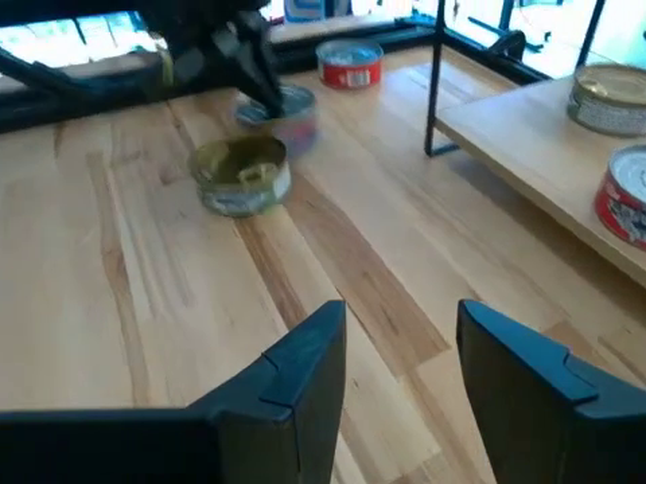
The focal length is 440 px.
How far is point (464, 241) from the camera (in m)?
0.357
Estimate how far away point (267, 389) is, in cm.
6.3
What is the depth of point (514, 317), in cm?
30.0
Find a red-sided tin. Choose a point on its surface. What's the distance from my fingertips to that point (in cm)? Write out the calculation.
Where the fingertips would meet: at (409, 317), depth ≈ 10.9 cm
Red-sided tin: at (350, 58), depth ≈ 55.3 cm
Ahead = object depth - fingertip depth = 55.3 - 10.9 = 44.4 cm
Right of the fingertips ≈ -3.1 cm
Down from the fingertips ≈ -25.3 cm
Straight-line distance = √(ahead² + right² + down²) = √(44.4² + (-3.1)² + (-25.3)²) = 51.2 cm
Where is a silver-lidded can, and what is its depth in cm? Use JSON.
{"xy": [622, 94], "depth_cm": 38.0}
